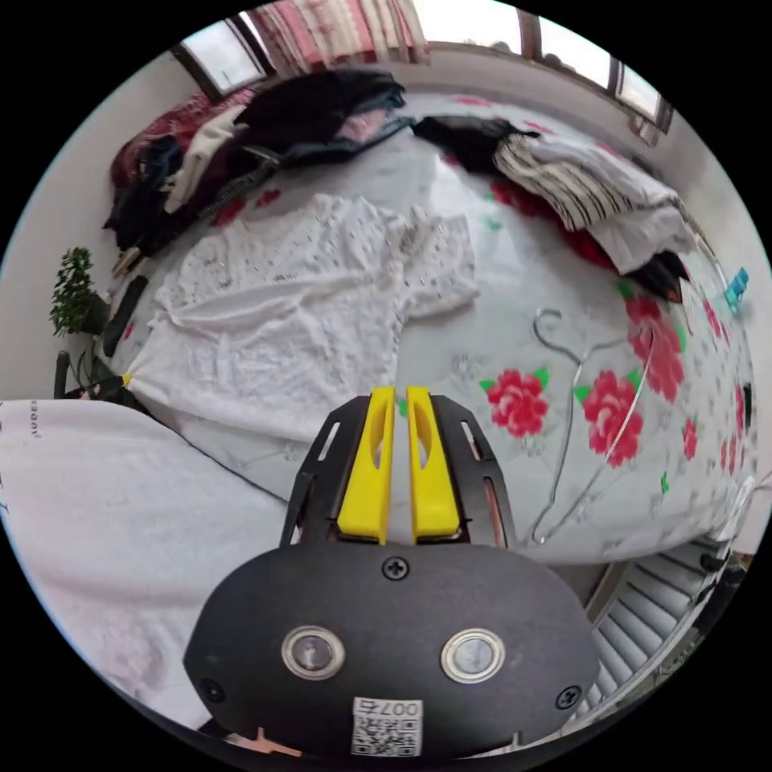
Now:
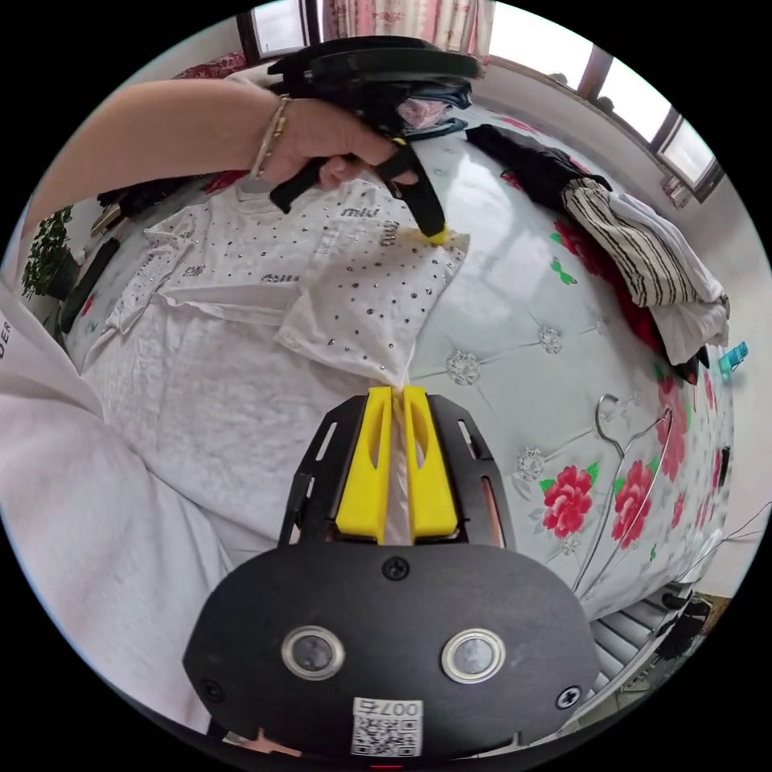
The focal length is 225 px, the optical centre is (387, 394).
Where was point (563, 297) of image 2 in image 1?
[497, 242]
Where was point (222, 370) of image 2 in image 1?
[254, 339]
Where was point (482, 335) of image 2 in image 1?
[420, 282]
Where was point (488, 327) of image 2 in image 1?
[425, 276]
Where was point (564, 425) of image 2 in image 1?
[503, 336]
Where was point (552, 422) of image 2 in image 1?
[489, 334]
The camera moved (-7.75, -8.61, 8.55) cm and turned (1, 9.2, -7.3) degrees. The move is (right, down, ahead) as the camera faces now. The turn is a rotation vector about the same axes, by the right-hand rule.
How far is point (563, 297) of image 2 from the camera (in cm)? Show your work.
In image 1: (497, 242)
Lens distortion: too large to triangulate
Depth by eye ≈ 22.8 cm
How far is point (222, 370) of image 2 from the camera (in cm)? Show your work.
In image 1: (254, 339)
Lens distortion: too large to triangulate
Depth by eye ≈ 19.5 cm
